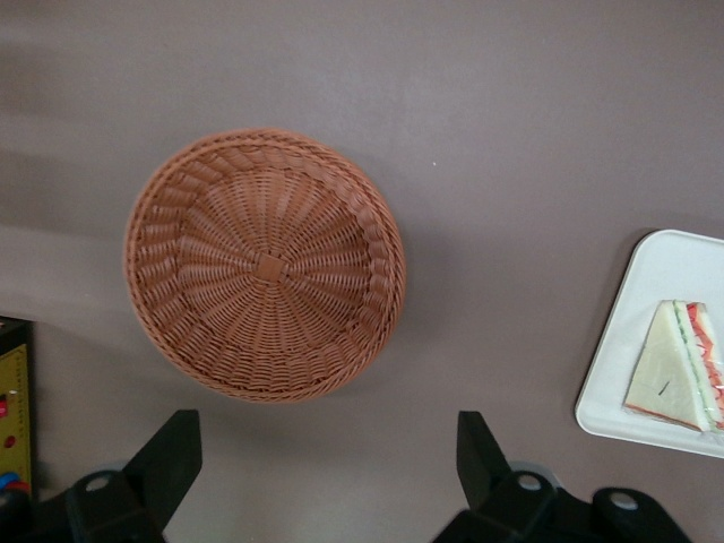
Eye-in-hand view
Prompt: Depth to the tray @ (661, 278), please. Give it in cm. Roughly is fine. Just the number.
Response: 50

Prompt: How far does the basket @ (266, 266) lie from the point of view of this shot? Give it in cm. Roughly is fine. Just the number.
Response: 49

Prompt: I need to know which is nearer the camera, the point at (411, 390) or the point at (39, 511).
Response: point at (39, 511)

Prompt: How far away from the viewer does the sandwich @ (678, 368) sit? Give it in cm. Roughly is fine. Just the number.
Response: 47

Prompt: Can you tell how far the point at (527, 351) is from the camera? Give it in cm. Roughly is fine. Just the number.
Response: 53

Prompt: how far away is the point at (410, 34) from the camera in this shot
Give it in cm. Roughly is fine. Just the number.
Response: 44

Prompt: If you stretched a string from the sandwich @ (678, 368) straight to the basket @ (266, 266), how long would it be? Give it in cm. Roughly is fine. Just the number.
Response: 46

